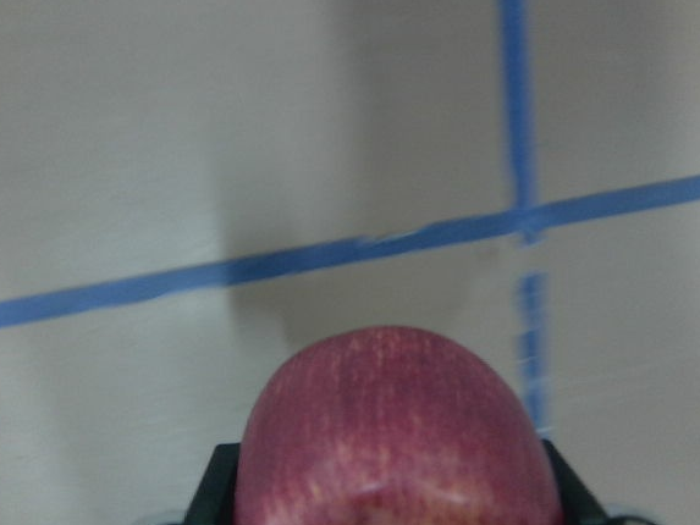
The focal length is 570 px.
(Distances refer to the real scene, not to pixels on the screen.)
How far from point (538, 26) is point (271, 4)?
0.318 feet

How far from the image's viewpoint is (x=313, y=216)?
0.700ft

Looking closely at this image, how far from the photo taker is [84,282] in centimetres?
20.8

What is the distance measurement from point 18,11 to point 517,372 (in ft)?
0.748

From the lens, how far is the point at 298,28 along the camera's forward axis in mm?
198

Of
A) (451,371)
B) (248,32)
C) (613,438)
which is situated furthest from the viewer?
(613,438)

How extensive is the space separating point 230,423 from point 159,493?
42mm

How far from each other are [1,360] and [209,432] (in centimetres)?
8.3

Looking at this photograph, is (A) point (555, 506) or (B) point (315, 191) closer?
(A) point (555, 506)

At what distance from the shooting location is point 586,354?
0.239m

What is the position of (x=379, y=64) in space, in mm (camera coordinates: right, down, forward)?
(11, -72, 205)

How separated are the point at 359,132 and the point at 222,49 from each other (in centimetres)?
5.6

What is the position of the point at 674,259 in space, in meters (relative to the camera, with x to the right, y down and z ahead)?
(0.133, -0.001, 0.234)

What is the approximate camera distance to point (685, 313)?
9.45 inches

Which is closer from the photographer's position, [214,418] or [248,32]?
[248,32]

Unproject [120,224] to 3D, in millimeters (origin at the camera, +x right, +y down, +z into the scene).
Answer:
(-84, -14, 205)

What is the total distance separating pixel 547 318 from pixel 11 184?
210mm

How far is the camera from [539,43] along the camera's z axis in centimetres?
21.0

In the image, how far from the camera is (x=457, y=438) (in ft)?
0.388

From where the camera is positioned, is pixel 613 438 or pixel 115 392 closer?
pixel 115 392

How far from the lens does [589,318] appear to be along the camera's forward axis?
0.236 meters

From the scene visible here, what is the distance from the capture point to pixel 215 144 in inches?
8.01

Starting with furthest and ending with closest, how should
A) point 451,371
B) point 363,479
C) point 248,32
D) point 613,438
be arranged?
point 613,438
point 248,32
point 451,371
point 363,479
